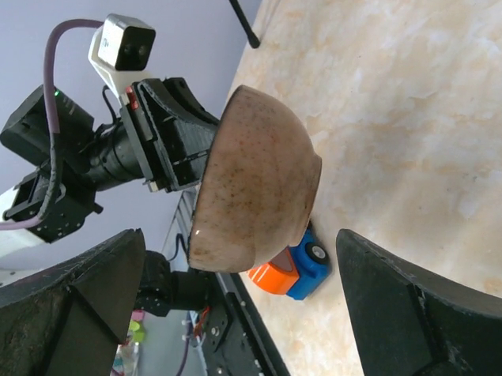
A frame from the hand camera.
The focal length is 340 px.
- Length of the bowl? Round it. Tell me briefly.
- 11 cm or so.
